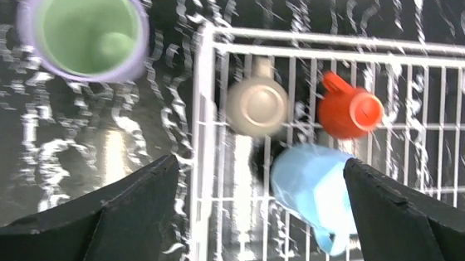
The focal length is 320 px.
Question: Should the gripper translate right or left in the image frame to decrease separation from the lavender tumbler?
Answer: Left.

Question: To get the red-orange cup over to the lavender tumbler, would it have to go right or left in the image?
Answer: Left.

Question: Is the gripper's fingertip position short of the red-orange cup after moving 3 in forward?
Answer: Yes.

